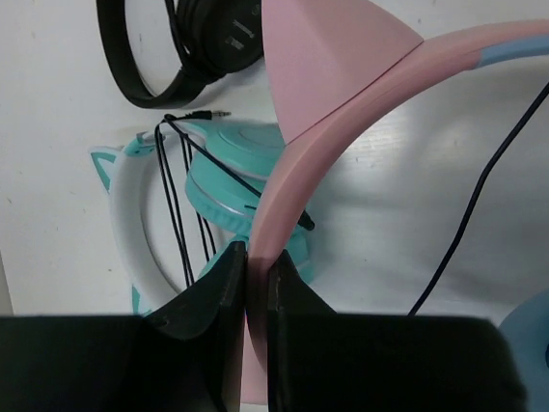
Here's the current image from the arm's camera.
| whitish headband (x, y) | (128, 223) |
| est. distance the pink cat-ear headband near (352, 102) to the point at (173, 318) (mm) | 71 |
| lens-to-point at (229, 193) distance (mm) | 219 |
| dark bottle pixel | Can't see any dark bottle. |
